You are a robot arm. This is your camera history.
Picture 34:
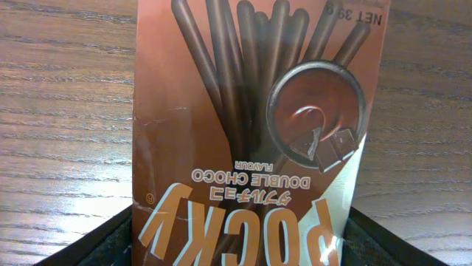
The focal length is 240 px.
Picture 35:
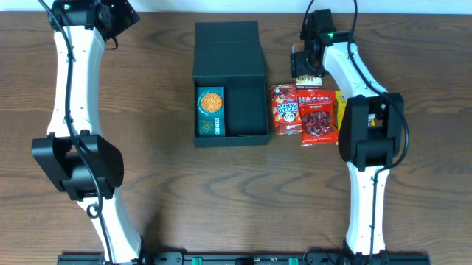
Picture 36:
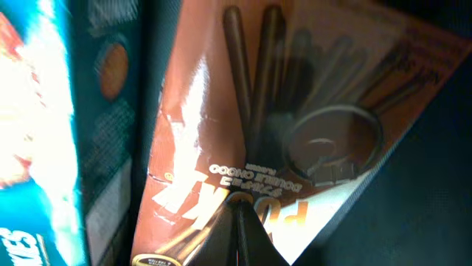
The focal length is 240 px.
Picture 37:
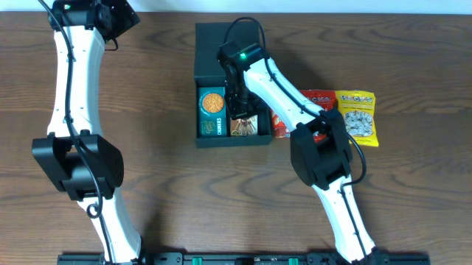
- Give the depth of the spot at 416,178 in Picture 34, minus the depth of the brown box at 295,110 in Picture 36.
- 0.022 m
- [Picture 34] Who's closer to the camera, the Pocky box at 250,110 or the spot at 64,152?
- the Pocky box at 250,110
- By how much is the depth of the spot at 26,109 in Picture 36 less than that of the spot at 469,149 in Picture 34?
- 0.045 m
